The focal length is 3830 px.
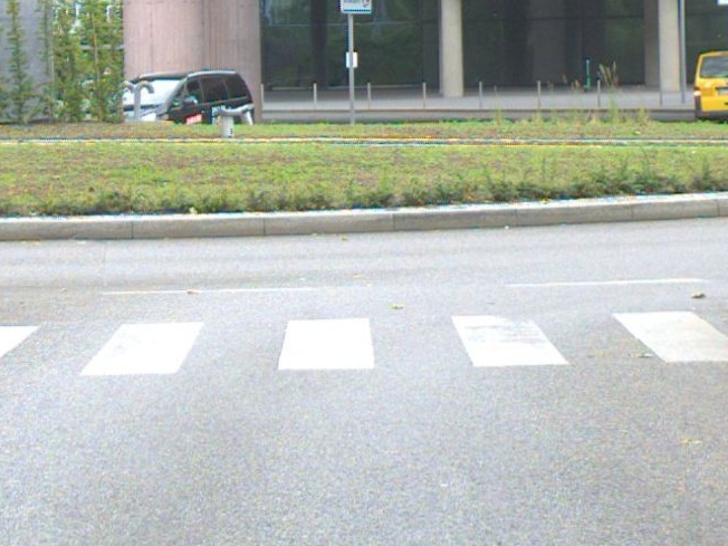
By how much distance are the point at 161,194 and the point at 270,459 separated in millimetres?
20614

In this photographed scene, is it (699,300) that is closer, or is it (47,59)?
(699,300)

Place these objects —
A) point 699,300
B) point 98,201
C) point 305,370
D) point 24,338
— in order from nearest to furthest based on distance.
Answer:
point 305,370 → point 24,338 → point 699,300 → point 98,201

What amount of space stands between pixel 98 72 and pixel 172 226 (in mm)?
18167

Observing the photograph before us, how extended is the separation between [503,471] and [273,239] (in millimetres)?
19387

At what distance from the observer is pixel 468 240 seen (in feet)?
110

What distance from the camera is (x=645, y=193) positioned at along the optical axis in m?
37.4

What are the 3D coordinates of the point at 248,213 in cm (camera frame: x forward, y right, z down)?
(3555, -107, -54)

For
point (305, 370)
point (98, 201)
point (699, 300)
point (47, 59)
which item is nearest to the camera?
point (305, 370)

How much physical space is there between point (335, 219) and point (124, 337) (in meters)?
12.1

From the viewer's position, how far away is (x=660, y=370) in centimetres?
1935

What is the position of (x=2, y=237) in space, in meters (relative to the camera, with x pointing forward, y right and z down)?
(33.66, -3.19, -0.32)

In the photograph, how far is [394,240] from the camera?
33.8 meters

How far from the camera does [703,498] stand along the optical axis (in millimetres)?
13883

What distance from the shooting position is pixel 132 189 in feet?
122

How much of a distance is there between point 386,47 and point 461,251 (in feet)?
153

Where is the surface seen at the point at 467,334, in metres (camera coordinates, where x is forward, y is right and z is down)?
(22.54, 0.61, 0.36)

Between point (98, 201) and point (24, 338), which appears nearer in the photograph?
point (24, 338)

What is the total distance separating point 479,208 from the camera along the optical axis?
118 ft

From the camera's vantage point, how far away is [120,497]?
45.2 ft

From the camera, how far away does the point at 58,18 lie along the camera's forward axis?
5106 centimetres

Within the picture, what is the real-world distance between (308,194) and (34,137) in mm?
10513
